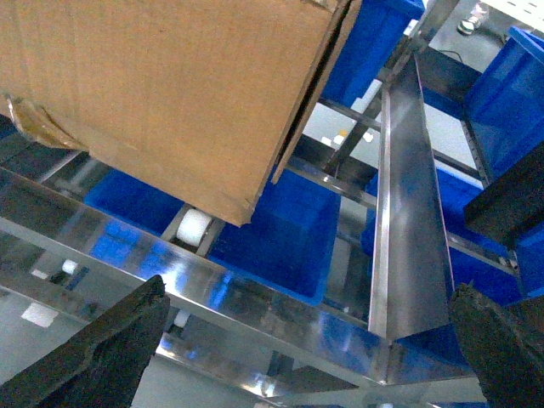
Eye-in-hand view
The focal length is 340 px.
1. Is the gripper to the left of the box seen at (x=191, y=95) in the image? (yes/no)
no
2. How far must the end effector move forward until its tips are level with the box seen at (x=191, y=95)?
15.5cm
